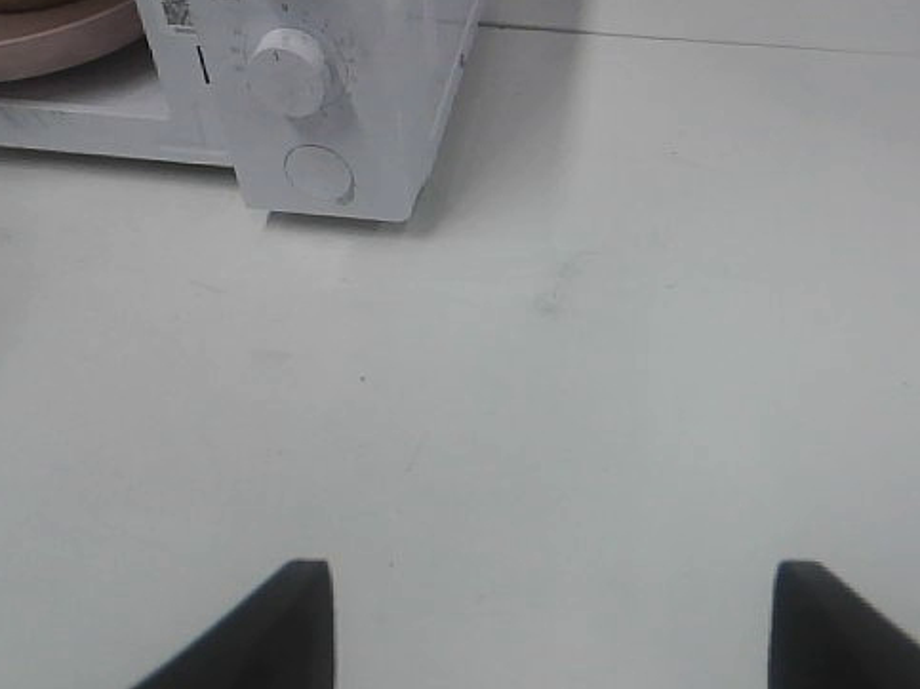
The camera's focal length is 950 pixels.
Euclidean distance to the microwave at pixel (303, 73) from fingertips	38.1 centimetres.
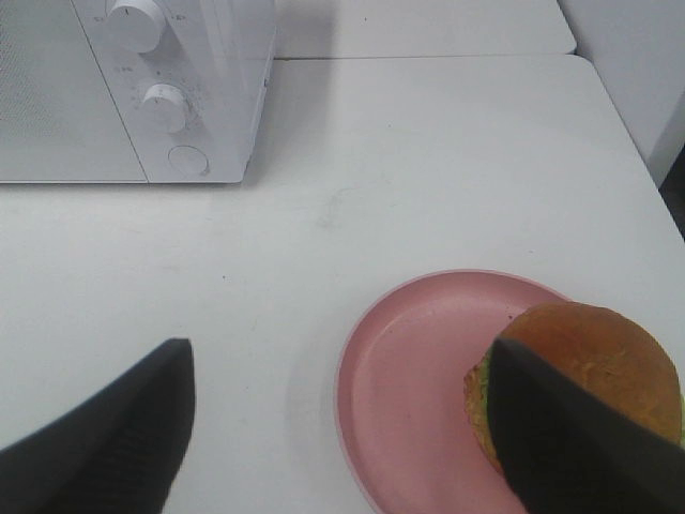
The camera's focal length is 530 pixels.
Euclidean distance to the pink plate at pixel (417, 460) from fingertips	26.5 centimetres.
